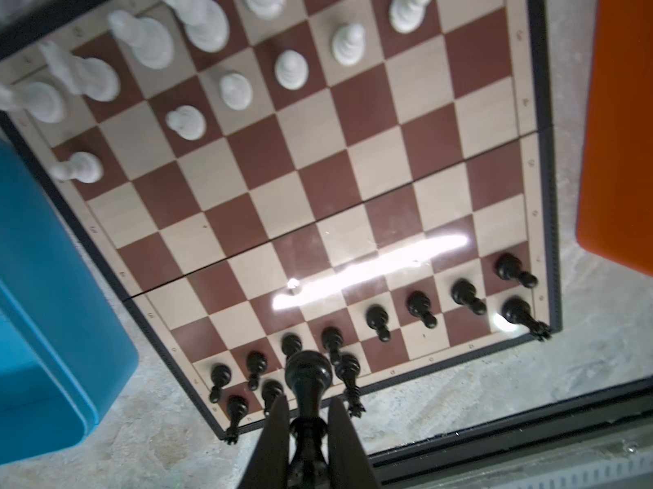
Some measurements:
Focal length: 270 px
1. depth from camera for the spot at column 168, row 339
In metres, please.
0.190 metres
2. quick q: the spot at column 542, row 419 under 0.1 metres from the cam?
no
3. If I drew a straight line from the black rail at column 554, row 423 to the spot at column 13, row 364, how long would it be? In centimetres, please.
47.9 centimetres
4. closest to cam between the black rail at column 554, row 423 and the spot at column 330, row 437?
the spot at column 330, row 437
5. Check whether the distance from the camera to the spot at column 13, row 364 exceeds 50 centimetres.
no
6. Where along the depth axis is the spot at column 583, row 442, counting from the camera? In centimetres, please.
28.4 centimetres
